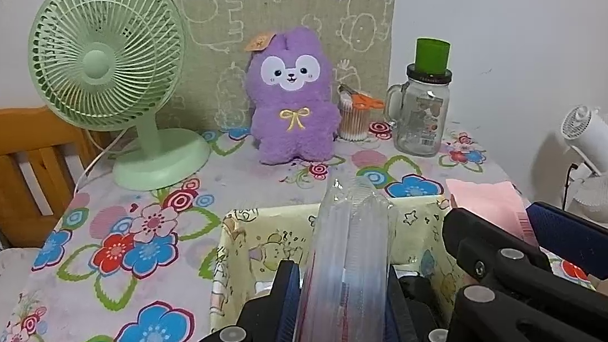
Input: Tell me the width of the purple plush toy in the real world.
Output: 0.126 m.
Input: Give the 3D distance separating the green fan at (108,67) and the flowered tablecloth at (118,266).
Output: 0.230 m.
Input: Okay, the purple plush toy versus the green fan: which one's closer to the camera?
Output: The green fan.
